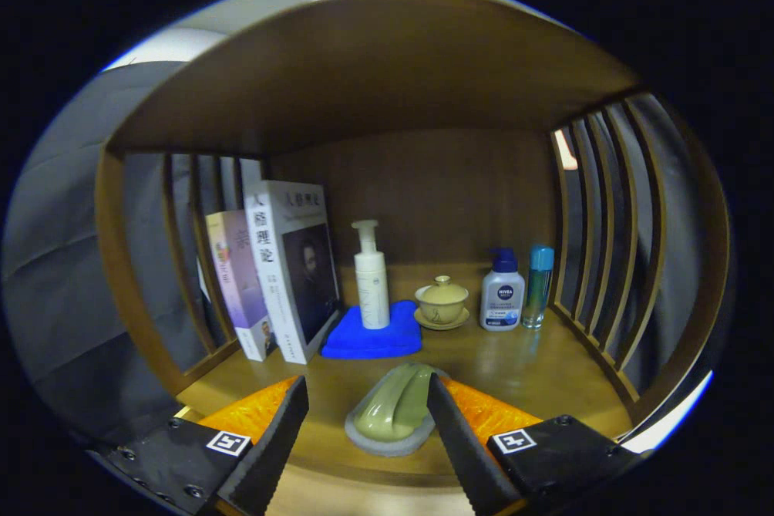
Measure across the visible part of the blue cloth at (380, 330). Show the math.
True size ≈ 13.1 cm
Edges: (328, 337), (420, 325)
Size in pixels = √((420 - 328)² + (337 - 325)²) = 93 px
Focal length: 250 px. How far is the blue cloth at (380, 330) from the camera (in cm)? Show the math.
Distance from the camera = focal length · true size / size in pixels = 250 · 13.1 / 93 = 35.2 cm
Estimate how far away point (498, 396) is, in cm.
21.8
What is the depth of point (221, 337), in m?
0.335
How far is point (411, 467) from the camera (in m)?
0.150
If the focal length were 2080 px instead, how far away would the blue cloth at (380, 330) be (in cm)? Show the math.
Distance from the camera = focal length · true size / size in pixels = 2080 · 13.1 / 93 = 293.0 cm
